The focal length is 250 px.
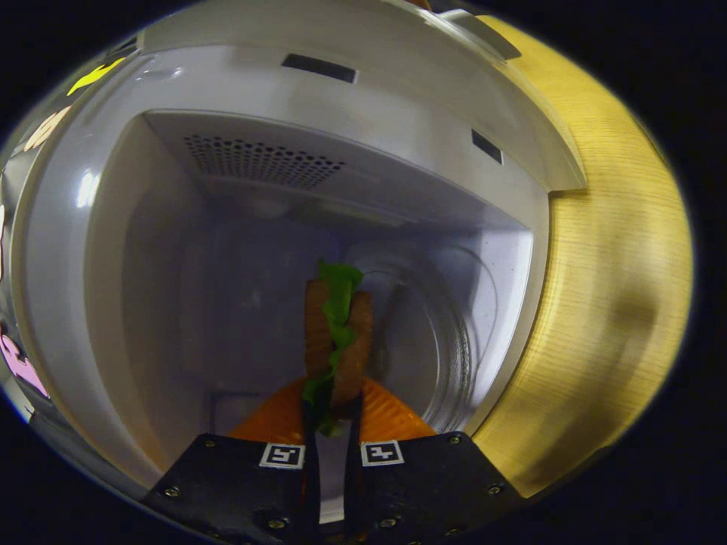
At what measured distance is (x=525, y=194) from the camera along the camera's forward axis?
0.333 ft

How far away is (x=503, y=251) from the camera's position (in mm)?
131

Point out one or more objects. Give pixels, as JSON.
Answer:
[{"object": "white microwave", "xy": [68, 250]}, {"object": "glass turntable", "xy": [447, 341]}]

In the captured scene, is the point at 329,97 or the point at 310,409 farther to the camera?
the point at 310,409

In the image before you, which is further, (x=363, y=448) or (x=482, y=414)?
(x=482, y=414)

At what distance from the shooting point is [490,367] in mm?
131

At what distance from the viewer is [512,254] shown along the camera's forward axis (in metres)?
0.126

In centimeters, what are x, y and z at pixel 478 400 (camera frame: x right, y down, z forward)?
(8.3, 9.6, 13.2)

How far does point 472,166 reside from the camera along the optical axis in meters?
0.081

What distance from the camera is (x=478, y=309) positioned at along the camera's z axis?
0.475 feet

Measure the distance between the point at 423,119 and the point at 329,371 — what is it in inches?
4.97

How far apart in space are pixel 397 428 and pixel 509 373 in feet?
0.355

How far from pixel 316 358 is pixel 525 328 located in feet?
0.436

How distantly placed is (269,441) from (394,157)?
119mm

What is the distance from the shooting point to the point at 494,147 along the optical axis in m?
0.085

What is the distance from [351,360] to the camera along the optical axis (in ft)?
0.345

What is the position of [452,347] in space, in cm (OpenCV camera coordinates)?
(6.5, 5.9, 15.7)

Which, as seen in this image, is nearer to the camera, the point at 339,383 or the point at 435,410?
the point at 339,383
